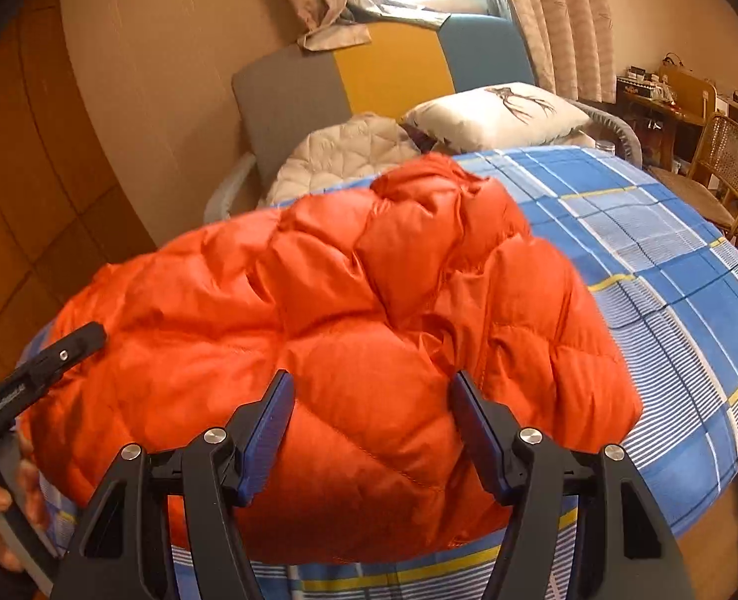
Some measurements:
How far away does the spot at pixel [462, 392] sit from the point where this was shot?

It's roughly 97 millimeters from the lens.

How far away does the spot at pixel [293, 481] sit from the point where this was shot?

It's roughly 90 millimeters from the lens.

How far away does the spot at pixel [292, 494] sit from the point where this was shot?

It's roughly 89 millimeters from the lens.

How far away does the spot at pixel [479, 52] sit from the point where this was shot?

It's roughly 788 millimeters from the lens.

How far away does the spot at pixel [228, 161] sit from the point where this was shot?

It's roughly 1218 millimeters from the lens.

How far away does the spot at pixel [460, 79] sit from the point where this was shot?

It's roughly 841 millimeters from the lens.

